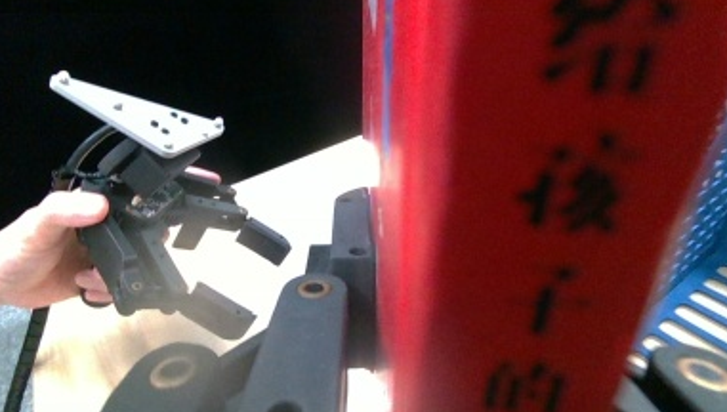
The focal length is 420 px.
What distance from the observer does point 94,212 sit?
0.749ft

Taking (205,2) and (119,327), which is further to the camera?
(205,2)

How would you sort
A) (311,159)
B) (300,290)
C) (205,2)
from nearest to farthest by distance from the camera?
1. (300,290)
2. (311,159)
3. (205,2)

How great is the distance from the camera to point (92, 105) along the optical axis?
0.744ft

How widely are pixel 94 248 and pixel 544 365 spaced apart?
10.14 inches

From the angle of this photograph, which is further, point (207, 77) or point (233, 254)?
point (207, 77)

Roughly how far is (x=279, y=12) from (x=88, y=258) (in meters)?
0.788

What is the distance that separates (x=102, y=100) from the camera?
232 millimetres

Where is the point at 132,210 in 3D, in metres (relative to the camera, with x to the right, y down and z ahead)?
(-0.138, 0.003, 0.244)

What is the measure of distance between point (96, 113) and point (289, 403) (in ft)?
0.776

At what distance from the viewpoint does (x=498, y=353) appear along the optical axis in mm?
46

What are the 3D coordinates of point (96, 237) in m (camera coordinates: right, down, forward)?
(-0.153, 0.018, 0.234)

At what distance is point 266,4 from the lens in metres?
0.895

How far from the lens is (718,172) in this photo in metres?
0.271

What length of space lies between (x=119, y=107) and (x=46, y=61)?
664 millimetres

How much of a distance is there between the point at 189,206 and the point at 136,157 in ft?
0.198

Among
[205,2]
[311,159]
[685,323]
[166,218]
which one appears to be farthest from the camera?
[205,2]

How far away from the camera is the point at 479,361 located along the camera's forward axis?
46mm

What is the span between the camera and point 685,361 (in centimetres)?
6.4

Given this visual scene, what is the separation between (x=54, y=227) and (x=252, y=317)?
0.417 feet

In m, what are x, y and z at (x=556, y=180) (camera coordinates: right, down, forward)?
(0.018, -0.002, 0.038)

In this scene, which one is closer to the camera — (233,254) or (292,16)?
(233,254)

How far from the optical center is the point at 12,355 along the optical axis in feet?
3.892
